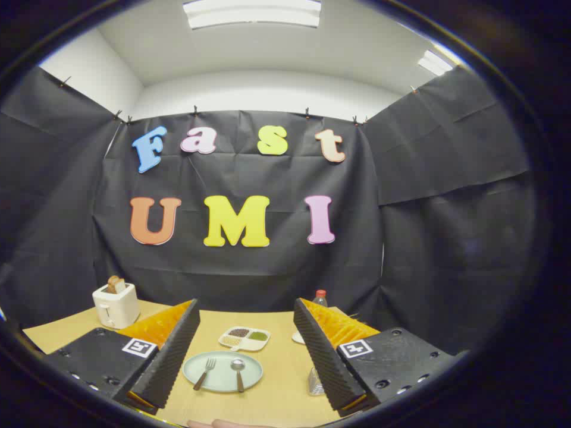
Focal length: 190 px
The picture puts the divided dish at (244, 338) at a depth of 51.8 cm.
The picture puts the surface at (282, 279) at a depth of 99.9 cm.
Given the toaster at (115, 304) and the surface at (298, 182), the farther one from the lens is the surface at (298, 182).
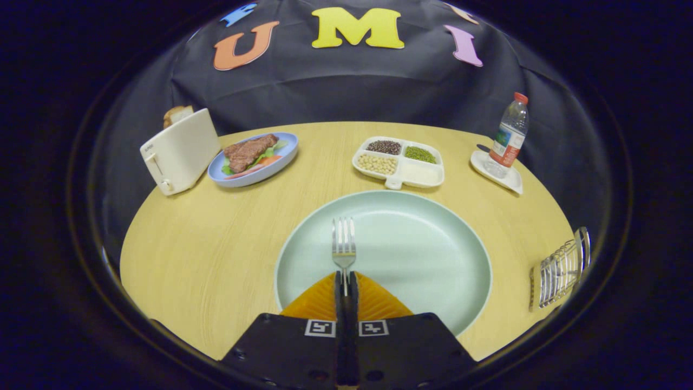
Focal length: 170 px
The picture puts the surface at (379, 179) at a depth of 27.3 cm.
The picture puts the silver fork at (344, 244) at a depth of 17.0 cm.
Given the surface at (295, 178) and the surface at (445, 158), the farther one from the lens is the surface at (445, 158).
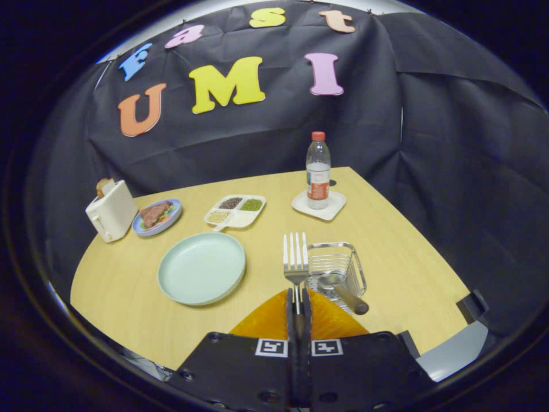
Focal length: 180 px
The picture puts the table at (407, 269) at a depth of 26.2 cm.
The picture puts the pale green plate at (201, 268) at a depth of 35.0 cm.
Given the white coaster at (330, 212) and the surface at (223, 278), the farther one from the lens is the white coaster at (330, 212).
